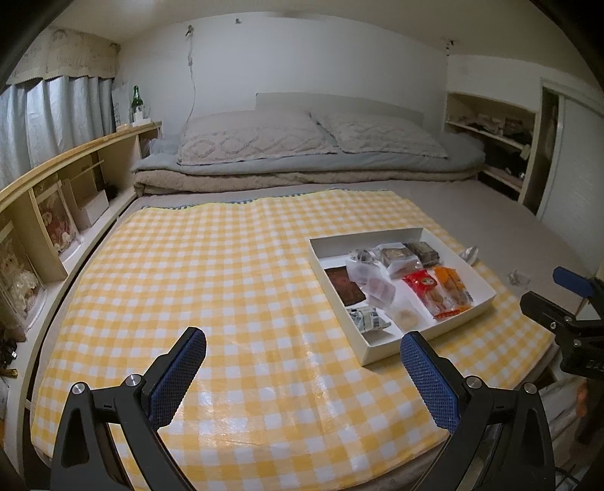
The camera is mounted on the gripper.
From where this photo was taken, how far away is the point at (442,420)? 6.2 centimeters.
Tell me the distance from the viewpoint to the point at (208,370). 33.0 centimeters.
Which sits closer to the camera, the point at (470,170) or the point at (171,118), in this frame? The point at (171,118).
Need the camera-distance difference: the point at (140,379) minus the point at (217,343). -29.8 centimeters.
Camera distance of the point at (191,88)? 97.9 centimeters.
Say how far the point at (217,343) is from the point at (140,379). 32.0 centimeters.
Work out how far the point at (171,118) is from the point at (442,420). 152.7 centimeters.
